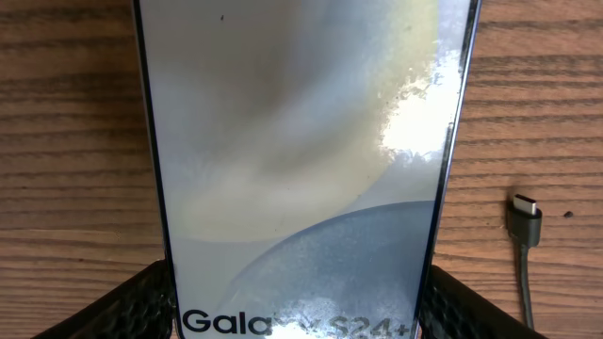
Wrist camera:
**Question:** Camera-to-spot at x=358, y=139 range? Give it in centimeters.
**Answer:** 7.1

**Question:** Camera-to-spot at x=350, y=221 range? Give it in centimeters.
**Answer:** 7.8

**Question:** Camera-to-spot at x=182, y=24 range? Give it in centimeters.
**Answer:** 6.2

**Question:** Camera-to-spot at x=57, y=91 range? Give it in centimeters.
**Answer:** 9.1

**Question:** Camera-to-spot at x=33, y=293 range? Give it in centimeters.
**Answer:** 13.3

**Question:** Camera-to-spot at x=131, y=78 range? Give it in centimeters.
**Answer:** 9.1

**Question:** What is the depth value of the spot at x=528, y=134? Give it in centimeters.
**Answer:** 11.6

